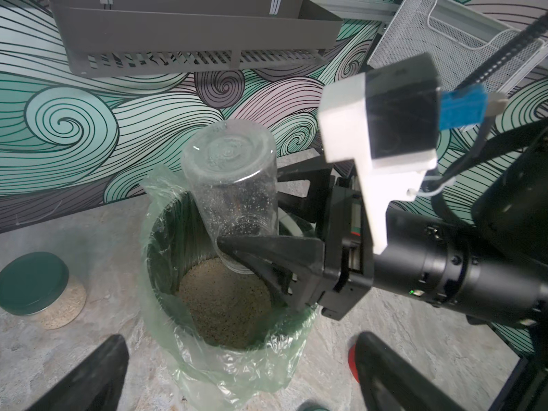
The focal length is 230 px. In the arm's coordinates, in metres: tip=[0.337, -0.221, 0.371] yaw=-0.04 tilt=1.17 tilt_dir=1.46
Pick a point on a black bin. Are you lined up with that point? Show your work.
Black bin: pixel (161, 249)
Spot straight below the gripper: (216, 378)
Offset right in the picture ≈ -0.071 m
Offset up in the picture ≈ 0.116 m
Picture right, in the arm's axes = (cos(yaw), sin(yaw)) = (cos(-0.04), sin(-0.04)) = (0.999, -0.040)
Picture up, in the arm's axes = (-sin(yaw), cos(yaw)) = (0.040, 0.999)
Move = offset right * picture right + offset up * picture up = -0.071 * (0.999, -0.040) + 0.116 * (0.040, 0.999) = (-0.066, 0.119) m
New position = tip + move = (0.337, -0.221) + (-0.066, 0.119) = (0.271, -0.102) m
Length of the move = sqrt((-0.066)^2 + 0.119^2) = 0.136 m
Lined up (within 0.02 m)? 0.136 >= 0.02, so no
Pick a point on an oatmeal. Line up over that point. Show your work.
Oatmeal: pixel (224, 302)
Spot straight below the gripper: (216, 378)
Offset right in the picture ≈ 0.022 m
Offset up in the picture ≈ 0.126 m
Picture right, in the arm's axes = (cos(yaw), sin(yaw)) = (cos(-0.04), sin(-0.04)) = (0.999, -0.040)
Picture up, in the arm's axes = (-sin(yaw), cos(yaw)) = (0.040, 0.999)
Move = offset right * picture right + offset up * picture up = 0.022 * (0.999, -0.040) + 0.126 * (0.040, 0.999) = (0.027, 0.125) m
New position = tip + move = (0.337, -0.221) + (0.027, 0.125) = (0.364, -0.096) m
Length of the move = sqrt(0.027^2 + 0.125^2) = 0.128 m
Already lined up (within 0.02 m)? 0.128 >= 0.02, so no
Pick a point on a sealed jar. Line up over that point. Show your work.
Sealed jar: pixel (37, 288)
Spot straight below the gripper: (216, 378)
Offset right in the picture ≈ -0.248 m
Offset up in the picture ≈ 0.105 m
Picture right, in the arm's axes = (cos(yaw), sin(yaw)) = (cos(-0.04), sin(-0.04)) = (0.999, -0.040)
Picture up, in the arm's axes = (-sin(yaw), cos(yaw)) = (0.040, 0.999)
Move = offset right * picture right + offset up * picture up = -0.248 * (0.999, -0.040) + 0.105 * (0.040, 0.999) = (-0.244, 0.115) m
New position = tip + move = (0.337, -0.221) + (-0.244, 0.115) = (0.093, -0.106) m
Length of the move = sqrt((-0.244)^2 + 0.115^2) = 0.270 m
Already lined up (within 0.02 m)? 0.270 >= 0.02, so no
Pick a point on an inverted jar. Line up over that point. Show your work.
Inverted jar: pixel (229, 185)
Spot straight below the gripper: (216, 378)
Offset right in the picture ≈ -0.008 m (as if seen from straight overhead; perspective puts the point's pixel right of the landing spot)
Offset up in the picture ≈ 0.080 m
Picture right, in the arm's axes = (cos(yaw), sin(yaw)) = (cos(-0.04), sin(-0.04)) = (0.999, -0.040)
Picture up, in the arm's axes = (-sin(yaw), cos(yaw)) = (0.040, 0.999)
Move = offset right * picture right + offset up * picture up = -0.008 * (0.999, -0.040) + 0.080 * (0.040, 0.999) = (-0.005, 0.080) m
New position = tip + move = (0.337, -0.221) + (-0.005, 0.080) = (0.332, -0.141) m
Length of the move = sqrt((-0.005)^2 + 0.080^2) = 0.080 m
Already lined up (within 0.02 m)? 0.080 >= 0.02, so no
